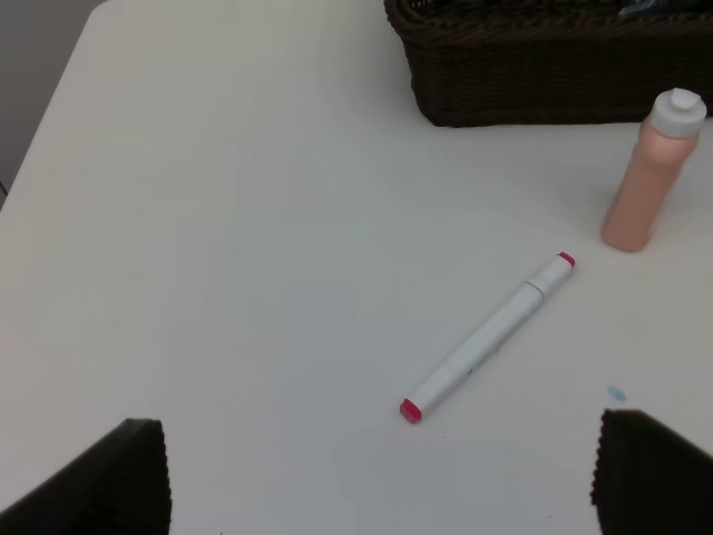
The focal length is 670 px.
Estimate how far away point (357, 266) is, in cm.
43.3
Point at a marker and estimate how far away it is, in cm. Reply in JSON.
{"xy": [489, 338], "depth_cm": 38.4}
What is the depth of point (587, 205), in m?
0.46
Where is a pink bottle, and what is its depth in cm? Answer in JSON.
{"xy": [652, 172], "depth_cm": 37.3}
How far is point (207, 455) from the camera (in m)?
0.36
